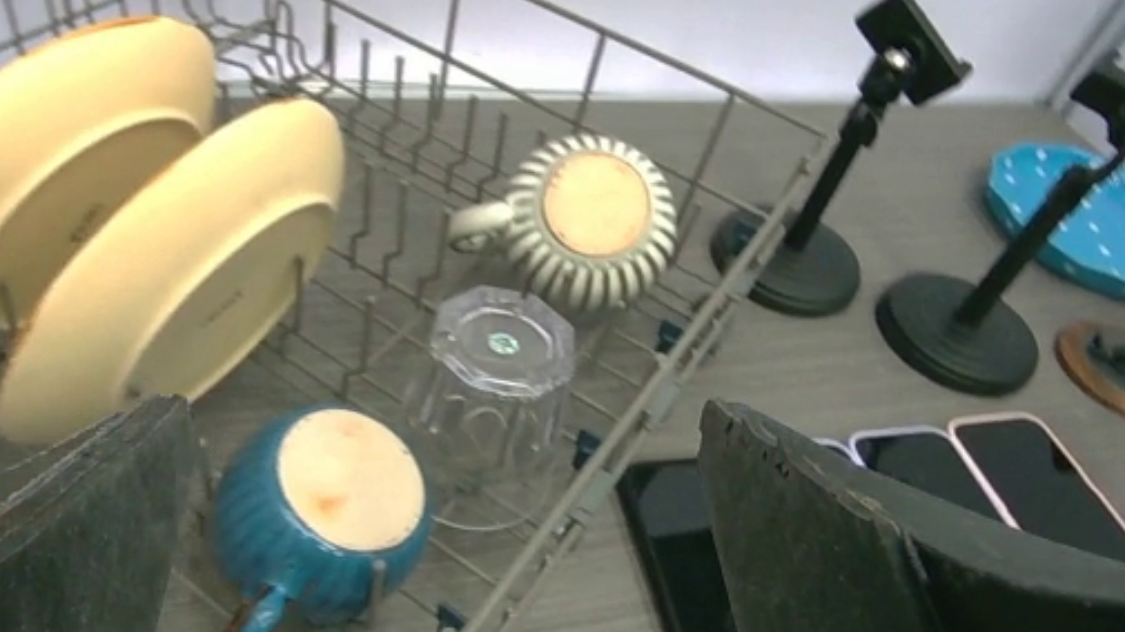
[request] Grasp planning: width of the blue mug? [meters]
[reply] The blue mug: about 0.084 m.
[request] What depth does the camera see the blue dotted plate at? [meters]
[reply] 0.725 m from the camera.
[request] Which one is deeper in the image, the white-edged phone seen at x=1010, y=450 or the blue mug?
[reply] The white-edged phone, by depth.
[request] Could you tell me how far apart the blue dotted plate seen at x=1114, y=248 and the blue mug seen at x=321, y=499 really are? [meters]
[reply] I get 0.730 m.
